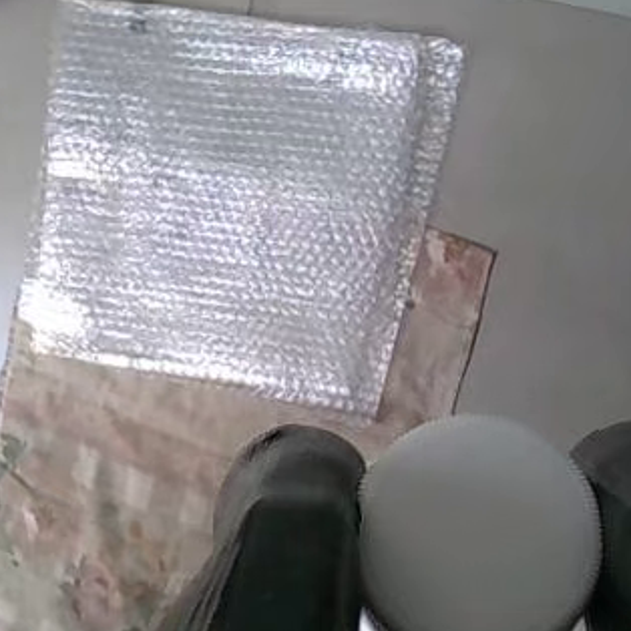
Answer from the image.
The physical width of the bubble-wrap sheet @ (242, 167) comes out to 0.319 meters.
From the viewpoint of this photo, the bubble-wrap sheet @ (242, 167) is 0.628 meters away.
